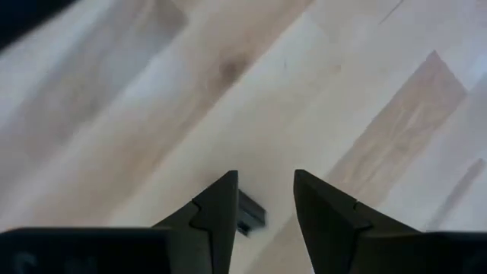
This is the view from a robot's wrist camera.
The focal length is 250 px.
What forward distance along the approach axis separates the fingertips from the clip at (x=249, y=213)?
3.3 cm.
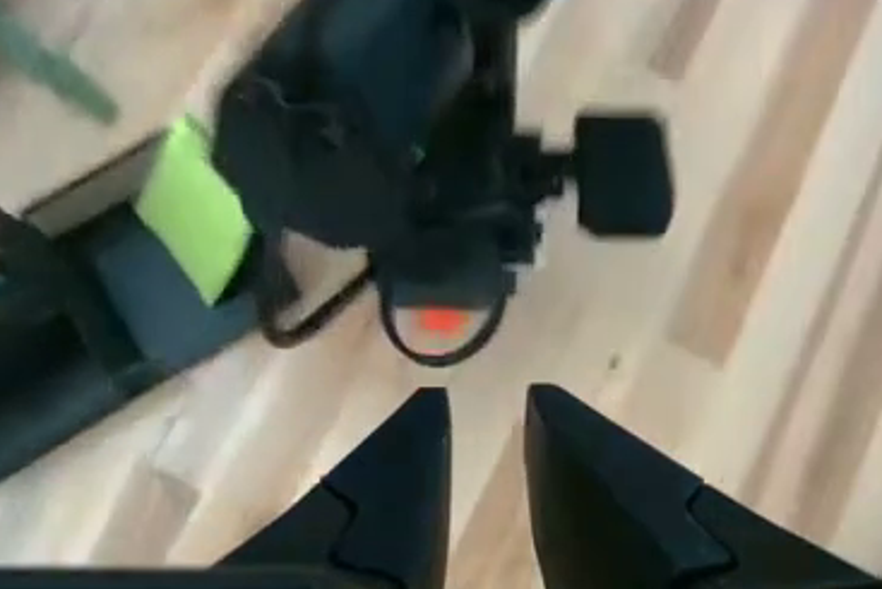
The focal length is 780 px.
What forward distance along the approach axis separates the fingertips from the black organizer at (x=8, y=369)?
26.5 cm.
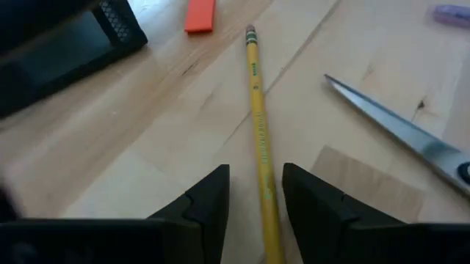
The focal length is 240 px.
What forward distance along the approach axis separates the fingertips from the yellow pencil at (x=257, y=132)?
1.6 cm.
